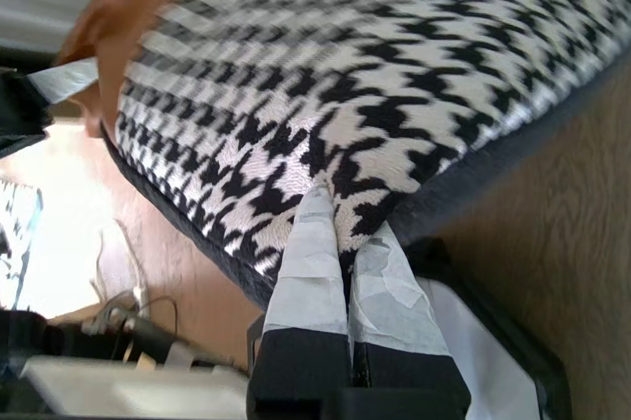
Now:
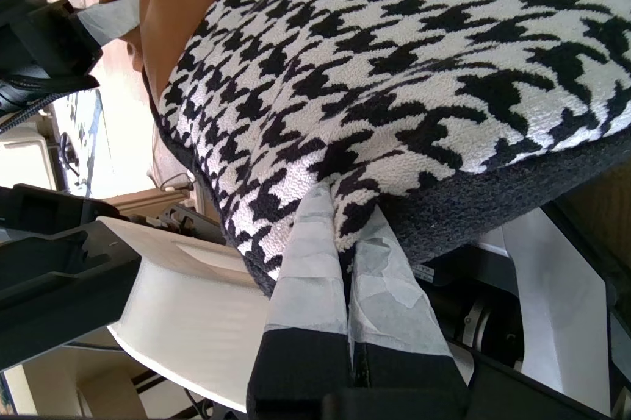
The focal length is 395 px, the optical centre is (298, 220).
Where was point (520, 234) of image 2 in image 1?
out of view
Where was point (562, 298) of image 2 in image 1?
out of view
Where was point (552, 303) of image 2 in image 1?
out of view
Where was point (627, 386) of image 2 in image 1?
out of view
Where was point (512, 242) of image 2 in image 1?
out of view
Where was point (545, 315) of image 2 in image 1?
out of view
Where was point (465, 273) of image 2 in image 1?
out of view
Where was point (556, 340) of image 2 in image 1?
out of view
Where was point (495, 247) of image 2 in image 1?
out of view
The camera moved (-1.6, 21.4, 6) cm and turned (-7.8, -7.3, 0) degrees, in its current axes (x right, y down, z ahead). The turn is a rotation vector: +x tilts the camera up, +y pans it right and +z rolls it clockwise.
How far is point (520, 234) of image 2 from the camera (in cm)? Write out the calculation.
Same point in image 1: out of view, so can't triangulate
Depth by eye: about 41.6 cm
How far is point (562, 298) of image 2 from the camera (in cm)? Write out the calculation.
Same point in image 1: out of view, so can't triangulate
Depth by eye: about 40.9 cm
